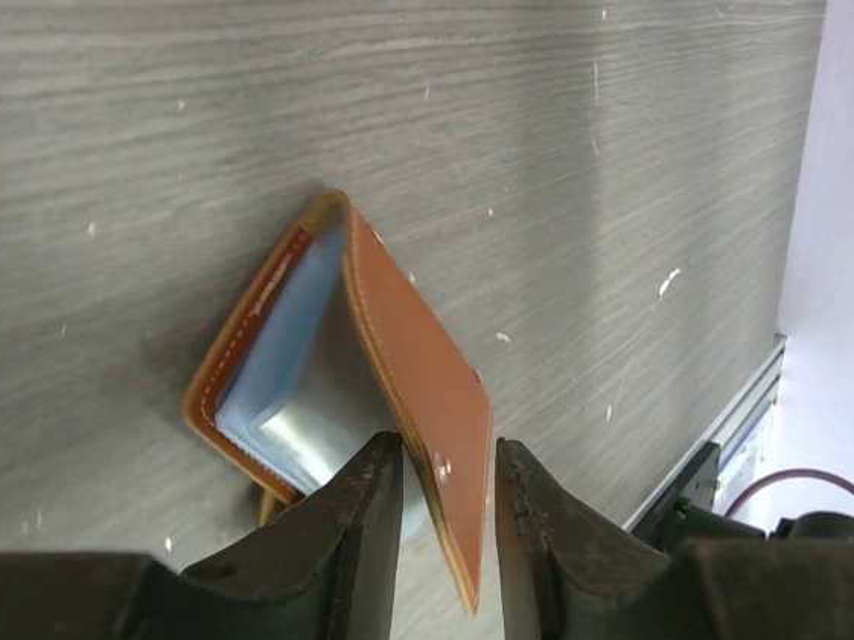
the wallet at (334, 364) L-R distance from jaws ... 3 cm left
gripper advance to level with the wallet at (334, 364) ... 2 cm
